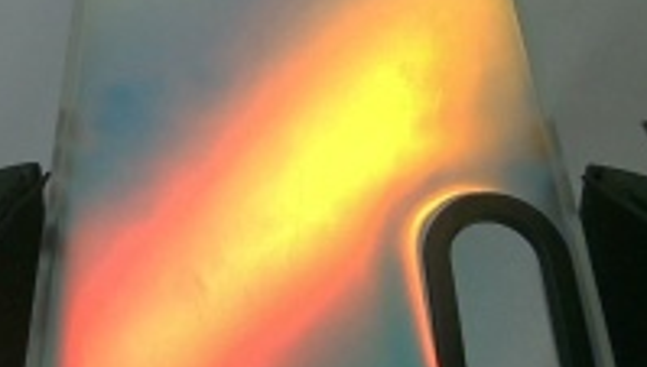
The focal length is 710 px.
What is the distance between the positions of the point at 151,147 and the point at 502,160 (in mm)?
44

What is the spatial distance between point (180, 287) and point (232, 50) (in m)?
0.035

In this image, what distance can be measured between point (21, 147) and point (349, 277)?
14.2 cm

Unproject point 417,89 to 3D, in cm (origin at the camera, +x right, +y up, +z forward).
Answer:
(1.2, 1.3, 9.5)

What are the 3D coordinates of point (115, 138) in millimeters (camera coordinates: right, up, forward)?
(-27, 6, 89)

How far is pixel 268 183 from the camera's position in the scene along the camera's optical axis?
0.286 ft

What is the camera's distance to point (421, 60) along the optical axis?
9.8 centimetres

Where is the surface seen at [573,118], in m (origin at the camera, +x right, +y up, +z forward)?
(0.073, 0.019, 0.219)

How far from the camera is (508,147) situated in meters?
0.093

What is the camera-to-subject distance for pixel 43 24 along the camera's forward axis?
0.711ft

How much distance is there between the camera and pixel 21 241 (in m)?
0.080

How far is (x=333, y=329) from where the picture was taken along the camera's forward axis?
0.080 m

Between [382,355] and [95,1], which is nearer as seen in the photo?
[382,355]

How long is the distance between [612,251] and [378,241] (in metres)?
0.027

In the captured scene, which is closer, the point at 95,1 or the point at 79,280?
the point at 79,280

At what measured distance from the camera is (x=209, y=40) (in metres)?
0.097

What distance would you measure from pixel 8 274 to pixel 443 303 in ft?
0.163

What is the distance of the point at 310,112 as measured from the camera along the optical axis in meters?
0.093

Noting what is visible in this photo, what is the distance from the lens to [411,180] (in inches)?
3.50

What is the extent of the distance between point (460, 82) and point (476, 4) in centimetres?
1.4
